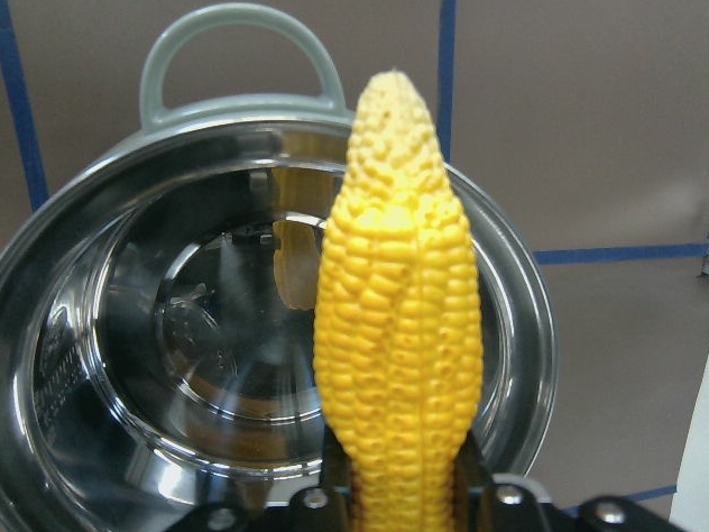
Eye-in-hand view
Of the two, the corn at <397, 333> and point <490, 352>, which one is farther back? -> I'd go with point <490, 352>.
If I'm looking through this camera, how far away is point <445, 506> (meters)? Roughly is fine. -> It's 0.14 m away.
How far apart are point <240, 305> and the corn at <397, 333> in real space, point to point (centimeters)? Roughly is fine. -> I'd say 19 cm.
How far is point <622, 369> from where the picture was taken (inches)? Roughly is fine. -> I'd say 16 in.
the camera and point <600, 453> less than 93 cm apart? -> yes
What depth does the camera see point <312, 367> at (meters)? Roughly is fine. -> About 0.31 m from the camera.
